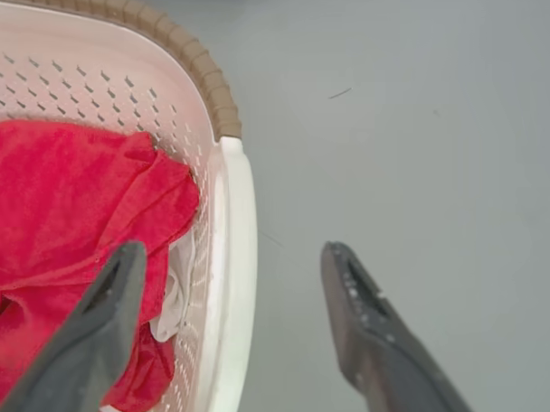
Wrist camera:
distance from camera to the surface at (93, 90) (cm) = 25
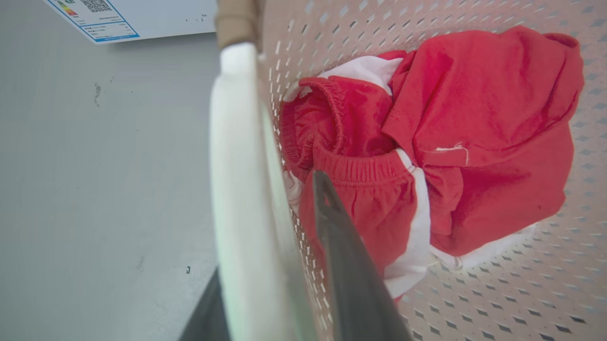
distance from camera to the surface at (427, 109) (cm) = 19
